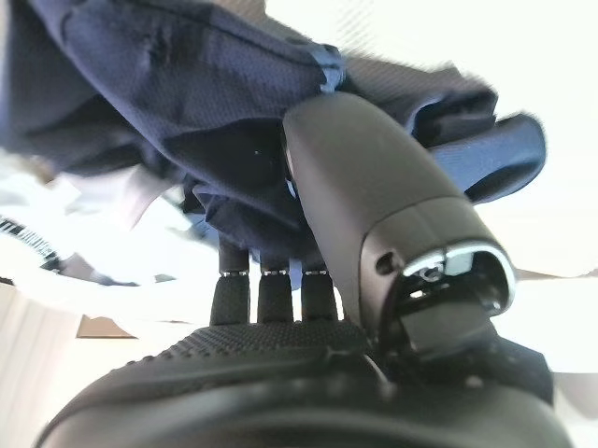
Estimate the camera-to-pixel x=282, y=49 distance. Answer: 10.1 centimeters
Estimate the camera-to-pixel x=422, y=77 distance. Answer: 13.1 centimeters
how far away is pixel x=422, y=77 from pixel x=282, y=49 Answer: 6.9 centimeters
